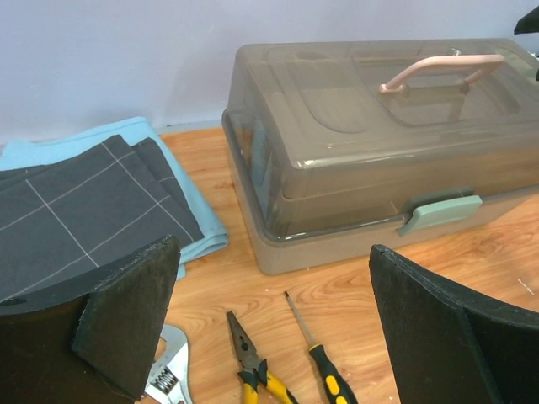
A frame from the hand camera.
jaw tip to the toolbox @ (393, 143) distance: 8 in
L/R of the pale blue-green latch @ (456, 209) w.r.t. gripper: right
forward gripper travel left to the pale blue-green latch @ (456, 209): 6 in
